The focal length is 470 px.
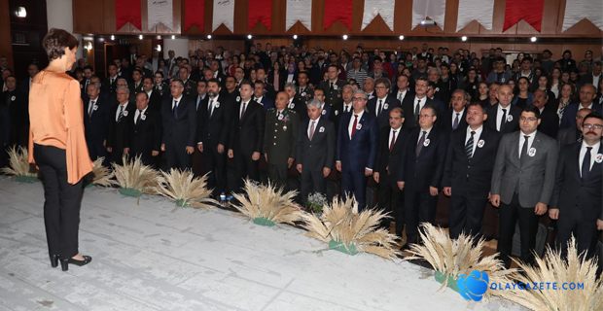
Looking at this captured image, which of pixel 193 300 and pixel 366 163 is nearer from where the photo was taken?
pixel 193 300

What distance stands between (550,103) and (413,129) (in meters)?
2.80

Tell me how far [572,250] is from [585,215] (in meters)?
1.06

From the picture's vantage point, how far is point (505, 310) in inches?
93.6

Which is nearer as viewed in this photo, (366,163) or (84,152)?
(84,152)

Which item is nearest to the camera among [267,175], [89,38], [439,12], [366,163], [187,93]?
[366,163]

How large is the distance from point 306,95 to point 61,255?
4764 mm

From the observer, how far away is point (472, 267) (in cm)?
268

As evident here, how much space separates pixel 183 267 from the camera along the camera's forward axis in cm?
274

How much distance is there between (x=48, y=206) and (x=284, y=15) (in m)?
10.2

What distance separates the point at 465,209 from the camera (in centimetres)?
421

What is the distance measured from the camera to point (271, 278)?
265cm

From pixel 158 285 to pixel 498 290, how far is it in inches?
72.0

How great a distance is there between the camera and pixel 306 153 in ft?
16.5

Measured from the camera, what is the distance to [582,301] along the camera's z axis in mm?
2236

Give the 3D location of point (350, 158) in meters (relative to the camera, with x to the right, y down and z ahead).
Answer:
(0.51, 0.04, 4.84)

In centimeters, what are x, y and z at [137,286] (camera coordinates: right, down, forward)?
(-88, 71, 252)

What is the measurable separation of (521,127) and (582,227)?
0.87 meters

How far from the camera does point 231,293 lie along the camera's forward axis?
97.5 inches

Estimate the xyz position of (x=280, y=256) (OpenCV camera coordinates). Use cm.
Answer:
(-13, 64, 295)

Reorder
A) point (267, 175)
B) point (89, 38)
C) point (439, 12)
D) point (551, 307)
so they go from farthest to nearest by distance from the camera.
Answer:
point (89, 38)
point (439, 12)
point (267, 175)
point (551, 307)

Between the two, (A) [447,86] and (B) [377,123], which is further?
(A) [447,86]

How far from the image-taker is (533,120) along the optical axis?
3654 mm
